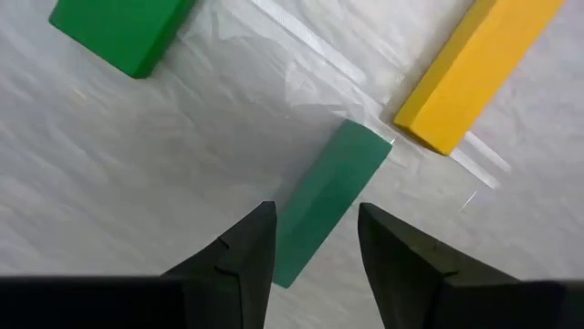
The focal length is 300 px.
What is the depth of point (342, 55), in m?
0.123
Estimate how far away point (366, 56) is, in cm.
12.5
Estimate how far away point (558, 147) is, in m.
0.149
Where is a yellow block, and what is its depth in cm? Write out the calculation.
Pixel: (502, 26)
Edge pixels: (450, 40), (504, 80)
Span in the image = √((504 − 450)² + (80 − 40)²) = 67 px
True span ≈ 2.7 cm
Depth = focal length × true span / span in the image = 300 × 2.7 / 67 = 12.1 cm
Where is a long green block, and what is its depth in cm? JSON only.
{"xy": [126, 28], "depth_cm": 9.7}
